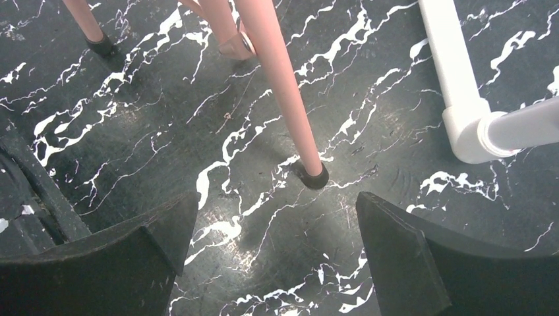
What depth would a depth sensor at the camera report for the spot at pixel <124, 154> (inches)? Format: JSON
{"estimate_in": 10.4}
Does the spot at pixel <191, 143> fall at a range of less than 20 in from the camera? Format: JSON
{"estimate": true}
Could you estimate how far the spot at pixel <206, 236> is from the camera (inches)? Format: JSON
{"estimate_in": 9.9}
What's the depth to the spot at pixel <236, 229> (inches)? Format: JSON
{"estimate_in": 9.8}
